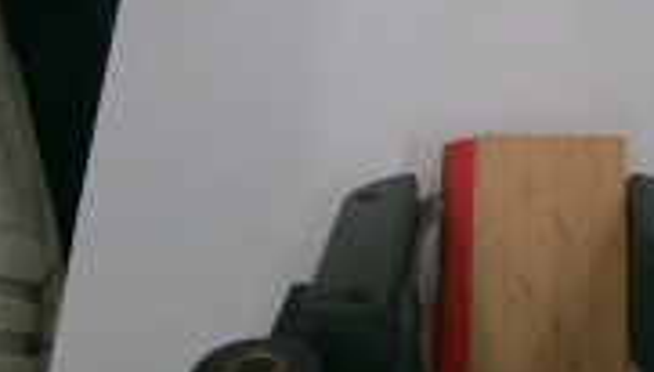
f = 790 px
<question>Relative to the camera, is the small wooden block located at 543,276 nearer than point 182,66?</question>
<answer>Yep.</answer>
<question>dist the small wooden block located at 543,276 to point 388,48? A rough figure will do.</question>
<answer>A string stretched from the small wooden block located at 543,276 to point 388,48 would measure 0.06 m.</answer>
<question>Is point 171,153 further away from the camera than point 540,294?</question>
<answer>Yep.</answer>
